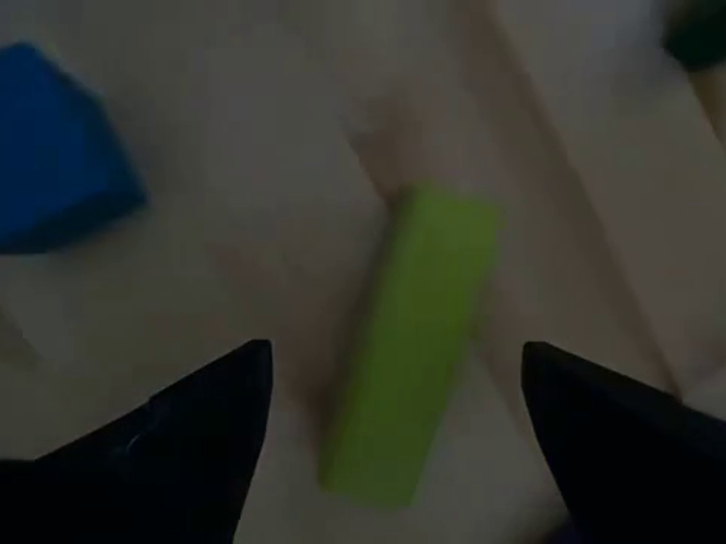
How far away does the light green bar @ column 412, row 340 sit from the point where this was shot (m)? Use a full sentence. Along the camera's viewing axis, the light green bar @ column 412, row 340 is 0.118 meters out.
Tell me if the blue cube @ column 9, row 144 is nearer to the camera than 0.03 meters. Nope
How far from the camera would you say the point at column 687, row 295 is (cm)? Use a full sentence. From the lens, the point at column 687, row 295 is about 14.1 centimeters away.
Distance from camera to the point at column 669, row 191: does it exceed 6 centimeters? Yep
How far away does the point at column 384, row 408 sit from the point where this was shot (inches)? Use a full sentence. Seen from the camera, the point at column 384, row 408 lies at a depth of 4.6 inches.
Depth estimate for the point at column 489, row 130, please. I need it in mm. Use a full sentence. Measured from the camera, the point at column 489, row 130 is 129 millimeters away.
